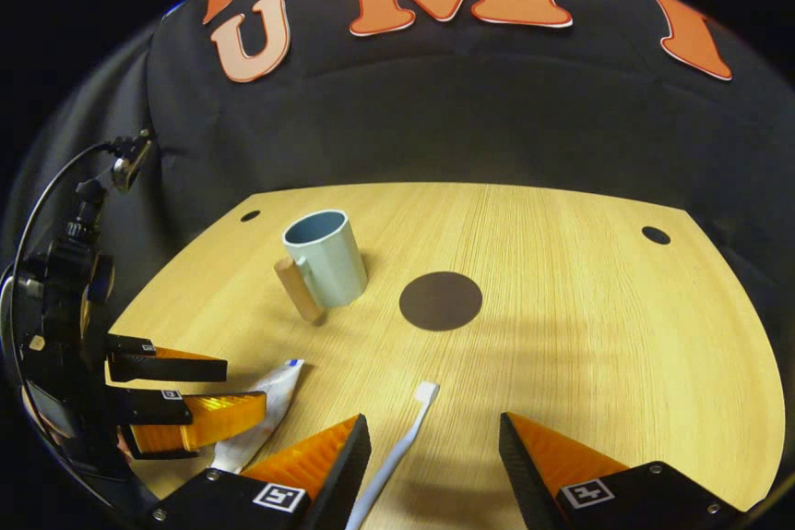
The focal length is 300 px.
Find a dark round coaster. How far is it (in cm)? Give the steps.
Pixel: (440, 301)
Edge pixels: (399, 301), (481, 301)
Size in pixels = 481 − 399 = 82 px
Actual size ≈ 8.7 cm
Depth = focal length × actual size / size in pixels = 300 × 8.7 / 82 = 31.8 cm
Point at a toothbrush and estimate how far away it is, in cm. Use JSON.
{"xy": [428, 389], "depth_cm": 22.9}
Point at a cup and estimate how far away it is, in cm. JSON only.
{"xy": [326, 258], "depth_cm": 27.4}
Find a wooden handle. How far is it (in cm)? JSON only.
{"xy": [289, 273], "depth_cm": 23.7}
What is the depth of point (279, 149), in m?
0.57
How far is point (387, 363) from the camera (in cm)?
25.7
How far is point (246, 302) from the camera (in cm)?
34.3
